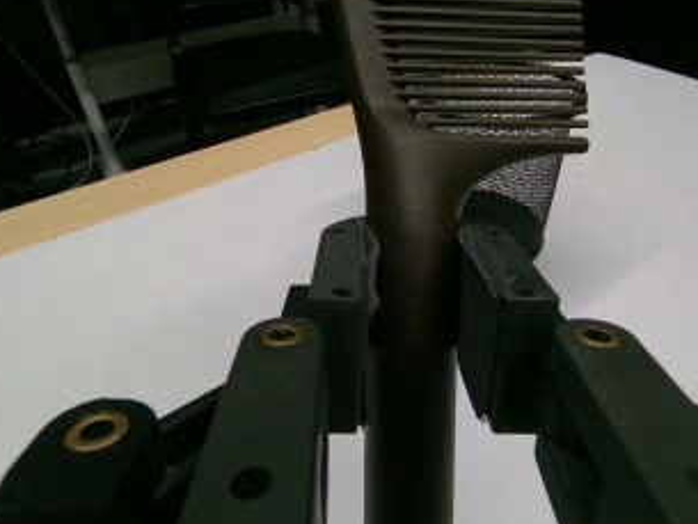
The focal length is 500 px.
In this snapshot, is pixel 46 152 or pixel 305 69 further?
pixel 46 152

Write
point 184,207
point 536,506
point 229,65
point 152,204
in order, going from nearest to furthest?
point 536,506 → point 184,207 → point 152,204 → point 229,65

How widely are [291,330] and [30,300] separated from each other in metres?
0.278

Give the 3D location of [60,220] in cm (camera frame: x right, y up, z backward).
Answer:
(-21.9, 3.1, -39.0)

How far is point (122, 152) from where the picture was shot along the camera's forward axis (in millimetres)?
1809

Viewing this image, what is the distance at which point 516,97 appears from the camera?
10.6 cm

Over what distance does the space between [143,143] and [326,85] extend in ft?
3.320

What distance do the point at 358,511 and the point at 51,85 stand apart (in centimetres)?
179.7

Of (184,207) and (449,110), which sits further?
(184,207)

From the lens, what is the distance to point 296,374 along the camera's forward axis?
0.065 metres

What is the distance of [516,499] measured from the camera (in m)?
0.191

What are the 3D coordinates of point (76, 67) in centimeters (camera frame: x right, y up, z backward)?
(-74.1, 53.2, -139.2)

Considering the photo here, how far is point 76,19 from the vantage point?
1682mm

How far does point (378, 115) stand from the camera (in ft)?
0.334

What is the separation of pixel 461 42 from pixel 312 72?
112.1 cm

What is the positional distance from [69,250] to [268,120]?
0.842 metres

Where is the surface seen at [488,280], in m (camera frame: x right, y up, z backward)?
(0.024, -0.003, -0.083)

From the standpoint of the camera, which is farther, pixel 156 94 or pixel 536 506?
pixel 156 94

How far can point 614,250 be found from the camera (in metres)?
0.303

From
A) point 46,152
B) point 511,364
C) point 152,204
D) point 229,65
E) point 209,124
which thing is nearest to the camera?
point 511,364

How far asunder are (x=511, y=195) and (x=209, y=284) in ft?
0.584

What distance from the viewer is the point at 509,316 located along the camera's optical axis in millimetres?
76

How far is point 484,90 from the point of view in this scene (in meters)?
0.106
